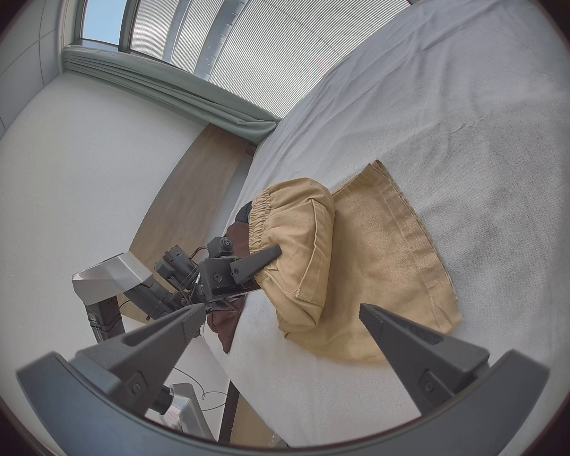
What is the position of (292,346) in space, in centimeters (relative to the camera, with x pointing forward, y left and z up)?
(24.3, -1.4, -19.8)

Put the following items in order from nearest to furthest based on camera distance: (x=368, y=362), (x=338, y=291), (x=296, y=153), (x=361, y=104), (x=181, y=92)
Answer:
1. (x=368, y=362)
2. (x=338, y=291)
3. (x=361, y=104)
4. (x=296, y=153)
5. (x=181, y=92)

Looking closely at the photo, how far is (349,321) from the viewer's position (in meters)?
0.191

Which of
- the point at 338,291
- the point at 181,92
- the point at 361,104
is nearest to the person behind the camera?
the point at 338,291

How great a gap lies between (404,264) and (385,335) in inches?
5.08

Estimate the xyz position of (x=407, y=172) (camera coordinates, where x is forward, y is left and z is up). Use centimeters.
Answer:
(19.5, -17.3, 7.7)

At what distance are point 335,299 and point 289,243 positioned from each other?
11.6cm

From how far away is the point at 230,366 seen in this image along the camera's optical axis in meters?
0.363

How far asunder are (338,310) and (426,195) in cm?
18.6

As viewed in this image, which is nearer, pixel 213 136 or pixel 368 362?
pixel 368 362

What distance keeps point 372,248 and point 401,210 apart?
6.2cm

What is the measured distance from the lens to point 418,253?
6.02 inches

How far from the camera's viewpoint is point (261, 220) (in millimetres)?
208

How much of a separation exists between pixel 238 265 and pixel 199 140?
4.248 feet

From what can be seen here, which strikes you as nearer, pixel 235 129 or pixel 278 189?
pixel 278 189

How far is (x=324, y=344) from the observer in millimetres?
197

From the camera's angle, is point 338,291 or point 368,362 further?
point 338,291

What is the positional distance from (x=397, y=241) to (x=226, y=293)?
8.50 inches

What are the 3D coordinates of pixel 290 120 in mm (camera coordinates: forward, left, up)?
(869, -36, 629)

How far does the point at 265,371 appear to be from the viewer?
0.851ft

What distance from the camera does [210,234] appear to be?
0.970 m

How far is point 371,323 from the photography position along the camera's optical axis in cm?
8.0

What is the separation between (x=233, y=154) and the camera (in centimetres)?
122.8
